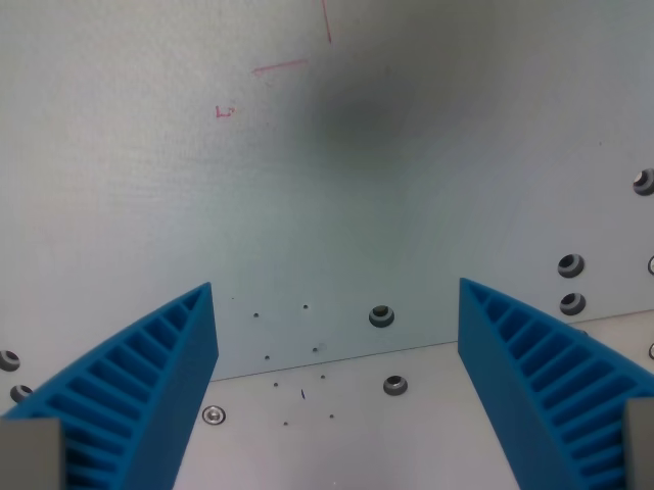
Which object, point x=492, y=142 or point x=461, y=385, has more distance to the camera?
Point x=461, y=385.

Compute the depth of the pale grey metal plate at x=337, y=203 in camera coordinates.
Approximately 41.2 cm.

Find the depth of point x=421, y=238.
Approximately 42.2 cm.

